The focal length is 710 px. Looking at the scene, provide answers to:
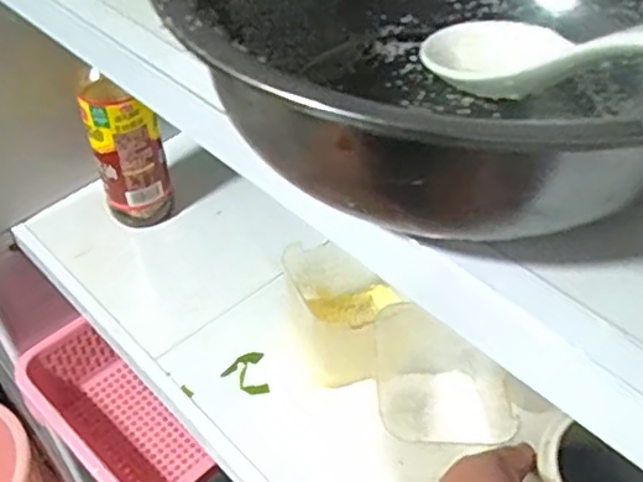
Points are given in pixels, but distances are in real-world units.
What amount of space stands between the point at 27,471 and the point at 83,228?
2.793 feet

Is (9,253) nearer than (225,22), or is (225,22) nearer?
(225,22)

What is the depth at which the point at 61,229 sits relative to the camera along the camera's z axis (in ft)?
2.193

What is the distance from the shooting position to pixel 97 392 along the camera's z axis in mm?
828

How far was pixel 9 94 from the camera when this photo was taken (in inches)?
28.70

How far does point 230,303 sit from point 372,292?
0.123 meters

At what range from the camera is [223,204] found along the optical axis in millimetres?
705

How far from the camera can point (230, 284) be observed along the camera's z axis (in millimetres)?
624

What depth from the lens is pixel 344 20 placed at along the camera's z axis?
0.276 metres

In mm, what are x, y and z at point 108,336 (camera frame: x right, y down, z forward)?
(-179, 81, 586)

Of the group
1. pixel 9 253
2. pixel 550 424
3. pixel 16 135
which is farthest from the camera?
pixel 16 135

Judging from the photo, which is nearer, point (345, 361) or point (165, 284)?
point (345, 361)

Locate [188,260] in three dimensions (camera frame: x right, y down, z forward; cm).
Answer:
(-12.3, 1.8, 64.8)

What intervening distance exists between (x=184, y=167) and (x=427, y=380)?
0.339m

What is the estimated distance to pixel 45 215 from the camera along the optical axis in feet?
2.244

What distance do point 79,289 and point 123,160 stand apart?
121 mm

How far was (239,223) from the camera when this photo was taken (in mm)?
685

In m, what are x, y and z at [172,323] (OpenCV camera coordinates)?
(-0.126, 0.069, 0.591)

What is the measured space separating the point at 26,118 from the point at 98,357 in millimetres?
287

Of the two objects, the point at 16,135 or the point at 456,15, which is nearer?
the point at 456,15

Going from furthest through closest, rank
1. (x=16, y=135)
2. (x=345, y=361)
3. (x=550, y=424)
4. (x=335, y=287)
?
(x=16, y=135) > (x=335, y=287) > (x=345, y=361) > (x=550, y=424)

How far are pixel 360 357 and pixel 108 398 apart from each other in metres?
0.438

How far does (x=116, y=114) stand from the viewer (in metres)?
0.582
